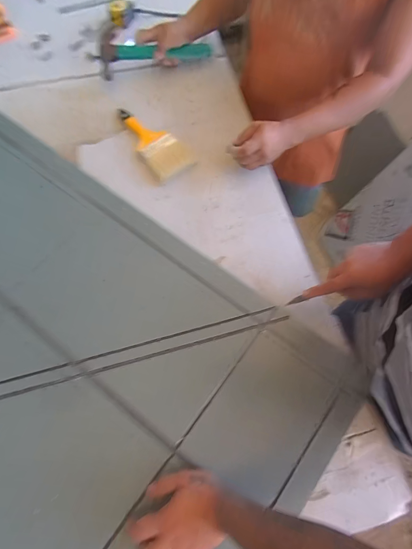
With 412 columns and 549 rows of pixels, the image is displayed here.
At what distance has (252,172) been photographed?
63.0 centimetres

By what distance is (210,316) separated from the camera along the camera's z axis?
1.693 feet

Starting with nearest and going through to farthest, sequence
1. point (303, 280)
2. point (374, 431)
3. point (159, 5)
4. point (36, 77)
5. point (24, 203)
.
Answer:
point (374, 431) < point (303, 280) < point (24, 203) < point (36, 77) < point (159, 5)

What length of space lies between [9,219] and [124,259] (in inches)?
10.17

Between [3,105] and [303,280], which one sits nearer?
[303,280]

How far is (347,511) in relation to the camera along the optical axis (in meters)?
0.387

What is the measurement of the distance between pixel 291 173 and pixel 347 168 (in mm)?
564

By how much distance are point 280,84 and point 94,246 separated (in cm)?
61.6

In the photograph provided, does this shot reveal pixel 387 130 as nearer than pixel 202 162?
No

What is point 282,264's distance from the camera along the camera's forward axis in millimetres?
565

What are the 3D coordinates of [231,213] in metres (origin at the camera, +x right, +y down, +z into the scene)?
(0.057, -0.130, 0.605)

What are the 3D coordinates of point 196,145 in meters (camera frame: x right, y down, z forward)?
(-0.019, -0.296, 0.659)

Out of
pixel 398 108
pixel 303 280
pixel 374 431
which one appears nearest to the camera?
pixel 374 431

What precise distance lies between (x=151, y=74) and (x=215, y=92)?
18.1cm

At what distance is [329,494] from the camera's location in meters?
0.401

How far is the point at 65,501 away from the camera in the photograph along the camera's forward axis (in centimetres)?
49.2

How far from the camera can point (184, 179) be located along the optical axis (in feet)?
2.088

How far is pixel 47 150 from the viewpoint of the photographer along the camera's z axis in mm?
675

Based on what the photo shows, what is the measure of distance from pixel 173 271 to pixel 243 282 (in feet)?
0.471

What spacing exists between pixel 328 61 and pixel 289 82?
0.099 meters

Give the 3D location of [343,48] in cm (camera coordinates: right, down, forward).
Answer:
(29.4, -47.5, 60.2)

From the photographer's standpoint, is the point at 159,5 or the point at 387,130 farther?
the point at 387,130

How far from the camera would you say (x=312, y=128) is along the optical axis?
1.899 feet
